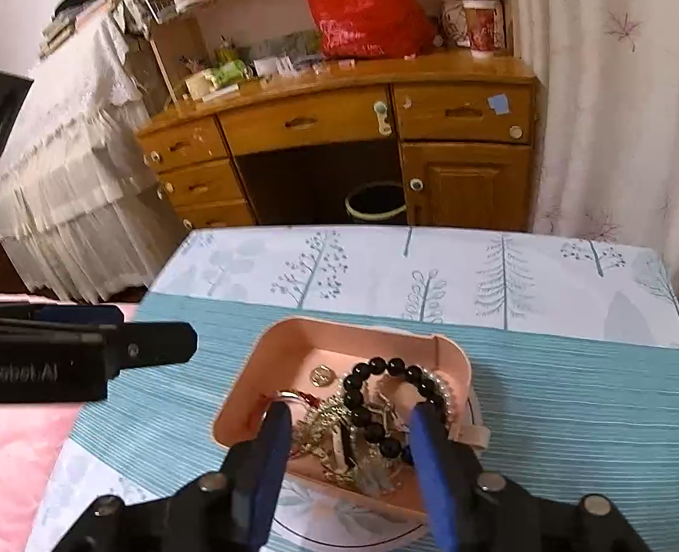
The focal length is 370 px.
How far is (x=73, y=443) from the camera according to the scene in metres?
0.310

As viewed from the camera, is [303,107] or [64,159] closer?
[303,107]

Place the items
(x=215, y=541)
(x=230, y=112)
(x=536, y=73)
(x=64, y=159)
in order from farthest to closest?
(x=64, y=159)
(x=230, y=112)
(x=536, y=73)
(x=215, y=541)

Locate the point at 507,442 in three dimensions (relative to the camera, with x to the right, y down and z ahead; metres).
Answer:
(0.127, 0.123, 0.236)

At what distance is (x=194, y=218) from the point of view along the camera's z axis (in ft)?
4.113

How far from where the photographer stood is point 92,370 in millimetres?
85

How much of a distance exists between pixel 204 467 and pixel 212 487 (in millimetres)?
246

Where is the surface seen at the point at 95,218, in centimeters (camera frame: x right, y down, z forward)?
(-95.6, -25.0, 120.7)

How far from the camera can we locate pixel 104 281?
147.7 centimetres

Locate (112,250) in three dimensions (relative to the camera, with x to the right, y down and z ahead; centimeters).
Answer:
(-93.9, -13.1, 132.0)

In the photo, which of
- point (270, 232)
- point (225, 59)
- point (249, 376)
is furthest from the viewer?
point (225, 59)

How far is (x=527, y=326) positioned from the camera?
0.305 meters

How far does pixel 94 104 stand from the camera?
0.980 metres

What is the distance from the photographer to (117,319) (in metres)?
0.197

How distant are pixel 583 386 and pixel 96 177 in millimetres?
1416

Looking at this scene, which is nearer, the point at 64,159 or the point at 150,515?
the point at 150,515

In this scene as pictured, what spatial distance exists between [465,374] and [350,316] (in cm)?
14.2

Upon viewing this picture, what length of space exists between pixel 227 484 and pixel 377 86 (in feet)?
2.908

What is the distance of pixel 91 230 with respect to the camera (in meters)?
1.256

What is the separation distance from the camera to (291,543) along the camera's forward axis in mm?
214

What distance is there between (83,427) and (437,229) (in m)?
0.485

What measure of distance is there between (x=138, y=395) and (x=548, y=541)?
399 millimetres

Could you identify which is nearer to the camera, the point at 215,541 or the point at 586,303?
the point at 215,541
